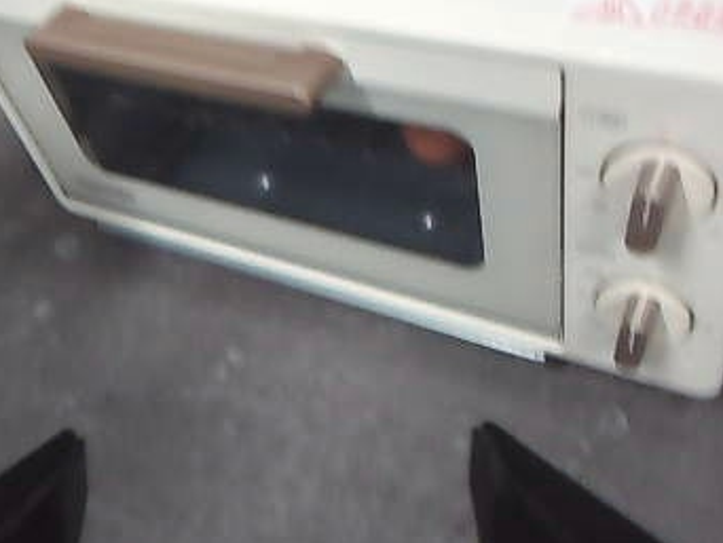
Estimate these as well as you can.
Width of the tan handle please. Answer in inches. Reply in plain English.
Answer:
The width across the tan handle works out to 0.9 inches.
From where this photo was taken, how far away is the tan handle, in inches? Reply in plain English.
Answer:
From the viewpoint of this photo, the tan handle is 13.5 inches away.
